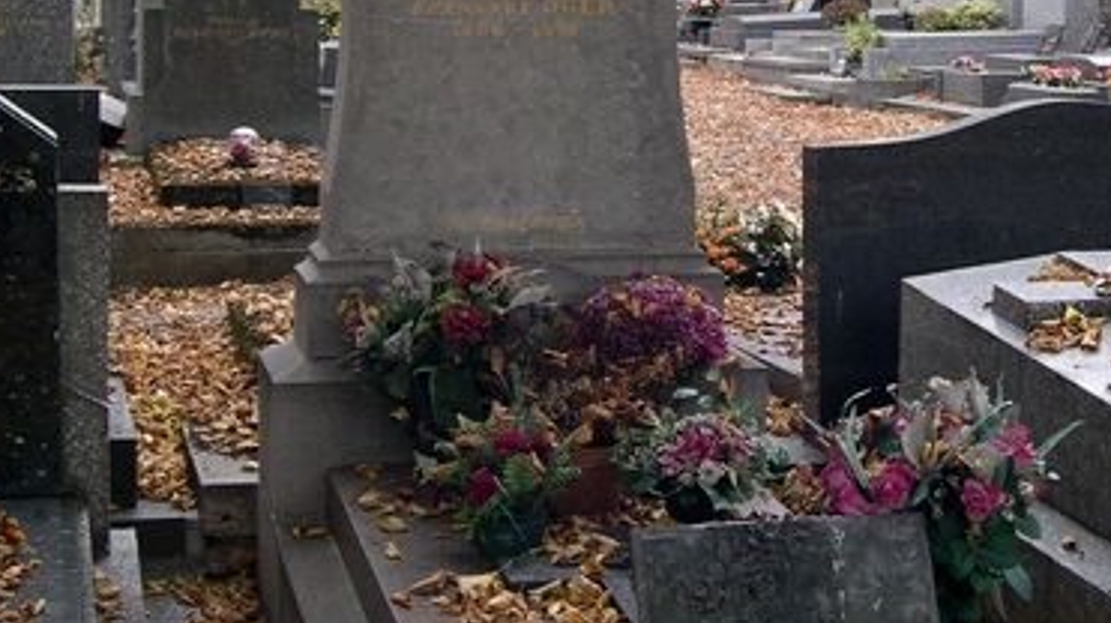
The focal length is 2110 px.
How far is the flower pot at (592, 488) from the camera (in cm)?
584.8
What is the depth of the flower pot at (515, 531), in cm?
552.7
